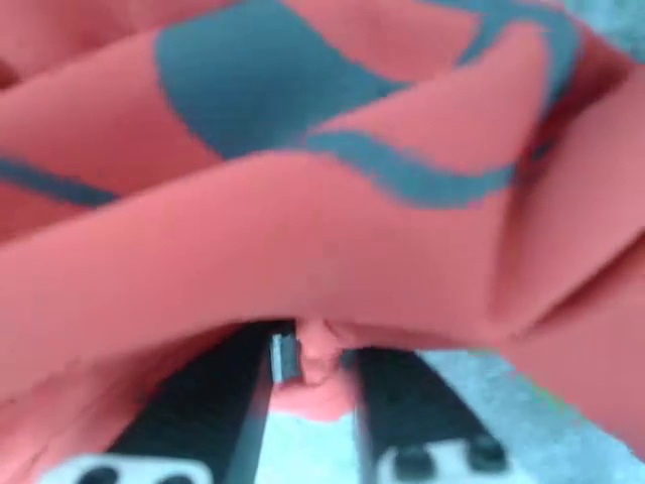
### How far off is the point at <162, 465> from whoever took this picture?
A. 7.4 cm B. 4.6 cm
A

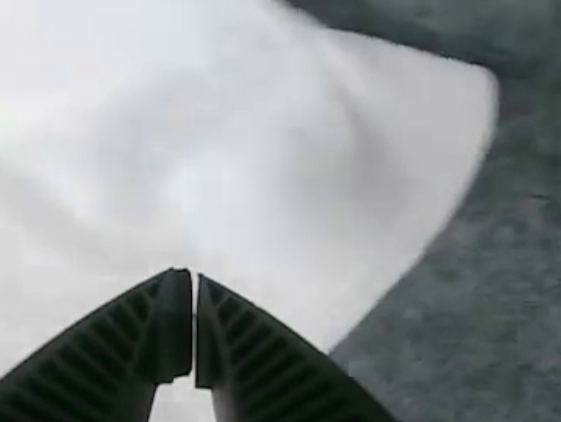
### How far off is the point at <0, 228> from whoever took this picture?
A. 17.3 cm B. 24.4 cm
A

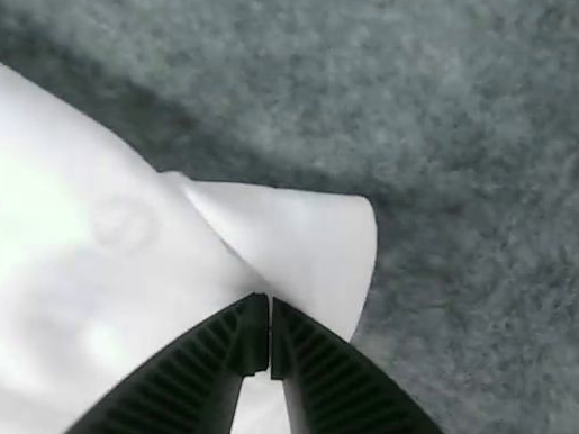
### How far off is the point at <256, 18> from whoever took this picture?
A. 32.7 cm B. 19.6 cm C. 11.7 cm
C

